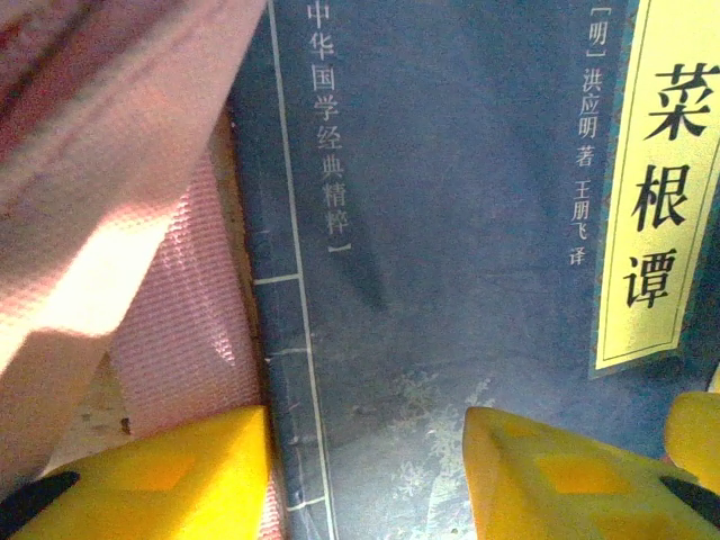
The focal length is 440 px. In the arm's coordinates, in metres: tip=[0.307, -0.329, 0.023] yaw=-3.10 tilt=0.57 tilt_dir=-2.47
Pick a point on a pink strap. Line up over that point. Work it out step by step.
Pink strap: pixel (169, 327)
Spot straight below the gripper: (364, 428)
Offset right in the picture: about -0.037 m
Offset up in the picture: about 0.026 m
Picture right, in the arm's axes = (cos(yaw), sin(yaw)) = (cos(-3.10), sin(-3.10)) = (-0.999, -0.042)
Picture up, in the arm's axes = (-sin(yaw), cos(yaw)) = (0.042, -0.999)
Move = offset right * picture right + offset up * picture up = -0.037 * (-0.999, -0.042) + 0.026 * (0.042, -0.999) = (0.038, -0.024) m
Target = tip + move = (0.307, -0.329) + (0.038, -0.024) = (0.345, -0.353) m
Length of the move = sqrt(0.038^2 + (-0.024)^2) = 0.045 m
Lined up before the move (within 0.02 m)? 0.045 >= 0.02, so no
